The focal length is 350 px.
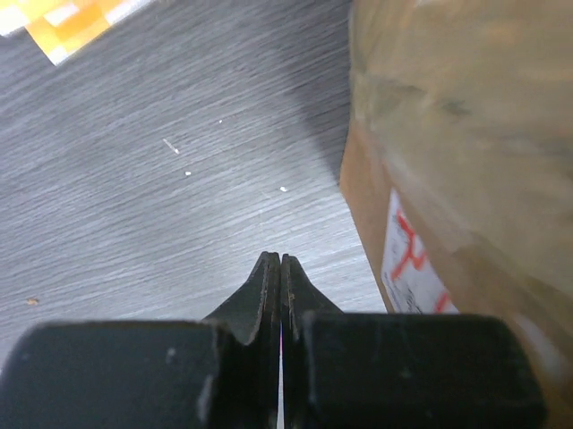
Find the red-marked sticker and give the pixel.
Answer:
[410, 261]

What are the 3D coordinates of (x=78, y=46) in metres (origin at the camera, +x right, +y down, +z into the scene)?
(-0.103, -0.084, 0.171)

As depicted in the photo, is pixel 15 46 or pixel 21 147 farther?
pixel 21 147

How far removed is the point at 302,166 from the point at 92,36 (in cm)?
12.2

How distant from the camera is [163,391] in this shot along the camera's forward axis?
0.097ft

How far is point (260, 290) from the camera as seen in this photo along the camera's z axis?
0.323 ft

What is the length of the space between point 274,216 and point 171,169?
6.6 centimetres

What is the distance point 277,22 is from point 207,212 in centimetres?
11.1

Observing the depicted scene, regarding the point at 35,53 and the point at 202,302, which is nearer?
the point at 35,53

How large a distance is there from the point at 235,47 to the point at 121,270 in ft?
0.540

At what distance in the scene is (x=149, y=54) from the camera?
173 mm

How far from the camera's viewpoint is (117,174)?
205 millimetres

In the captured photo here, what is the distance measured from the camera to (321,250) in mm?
225

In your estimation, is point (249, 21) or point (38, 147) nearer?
point (249, 21)

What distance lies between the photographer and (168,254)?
232 mm

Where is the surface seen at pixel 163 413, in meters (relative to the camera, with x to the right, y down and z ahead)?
(-0.010, 0.016, 0.028)

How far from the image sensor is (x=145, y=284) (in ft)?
0.807

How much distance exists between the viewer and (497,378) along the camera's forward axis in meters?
0.030
